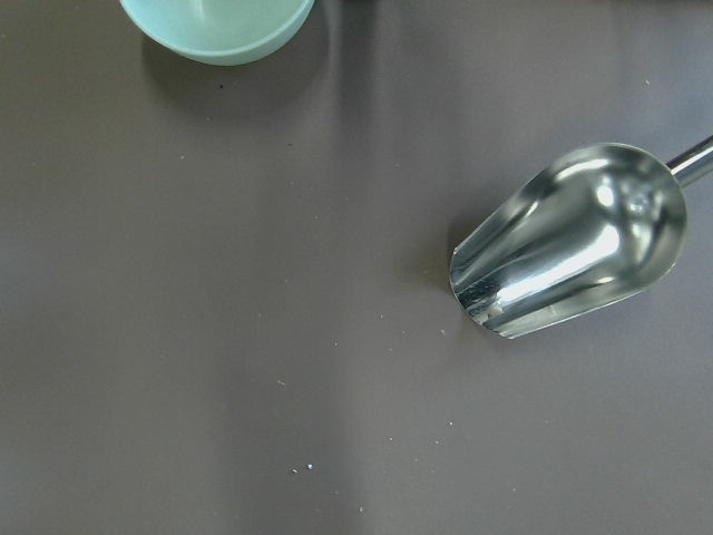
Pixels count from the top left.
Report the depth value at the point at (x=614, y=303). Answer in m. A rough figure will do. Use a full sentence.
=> The point at (x=614, y=303) appears at a camera distance of 0.35 meters.
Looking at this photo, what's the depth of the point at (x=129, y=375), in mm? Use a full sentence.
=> Along the camera's viewing axis, the point at (x=129, y=375) is 366 millimeters out.
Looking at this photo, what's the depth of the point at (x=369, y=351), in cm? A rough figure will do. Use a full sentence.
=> In camera coordinates, the point at (x=369, y=351) has a depth of 36 centimeters.
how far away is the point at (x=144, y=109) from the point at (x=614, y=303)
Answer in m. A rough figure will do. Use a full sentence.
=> The segment joining the point at (x=614, y=303) and the point at (x=144, y=109) has a length of 0.36 meters.
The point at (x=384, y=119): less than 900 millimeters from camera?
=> Yep.
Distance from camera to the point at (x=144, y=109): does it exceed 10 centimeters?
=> Yep.
